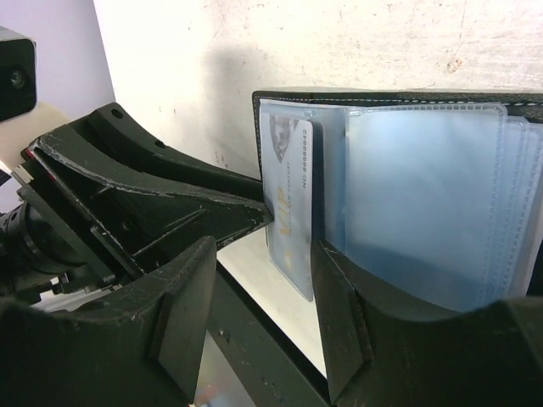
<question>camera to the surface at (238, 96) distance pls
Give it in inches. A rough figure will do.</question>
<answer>approximately 9in</answer>
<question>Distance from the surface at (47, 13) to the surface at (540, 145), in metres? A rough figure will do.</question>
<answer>approximately 0.72m</answer>
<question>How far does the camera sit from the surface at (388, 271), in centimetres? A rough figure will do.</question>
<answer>approximately 13cm</answer>
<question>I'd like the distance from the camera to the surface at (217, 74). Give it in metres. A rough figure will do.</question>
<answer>approximately 0.23m</answer>
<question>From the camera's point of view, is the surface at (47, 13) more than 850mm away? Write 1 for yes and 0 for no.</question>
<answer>0</answer>
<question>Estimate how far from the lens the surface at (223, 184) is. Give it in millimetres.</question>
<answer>approximately 203mm</answer>
